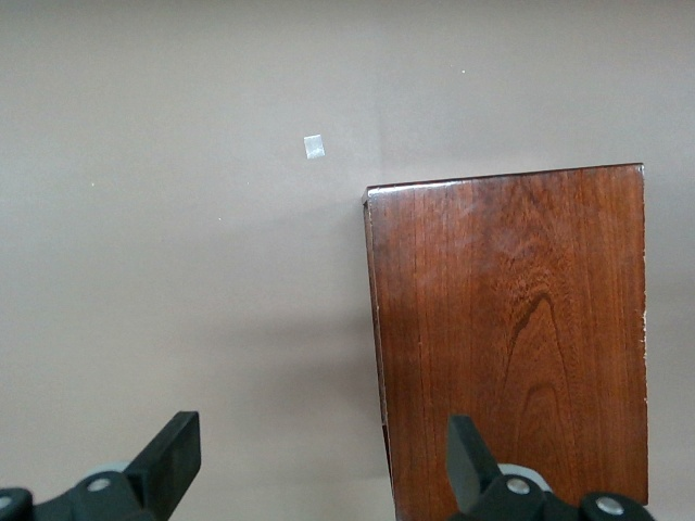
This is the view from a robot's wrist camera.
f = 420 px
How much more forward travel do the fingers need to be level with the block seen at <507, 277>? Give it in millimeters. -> Roughly 232 mm.
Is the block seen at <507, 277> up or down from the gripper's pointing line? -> Up.
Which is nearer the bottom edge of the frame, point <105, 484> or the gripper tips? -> Point <105, 484>.
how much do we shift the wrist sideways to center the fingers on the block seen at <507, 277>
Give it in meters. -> Right by 0.156 m.
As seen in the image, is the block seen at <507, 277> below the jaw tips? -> No.
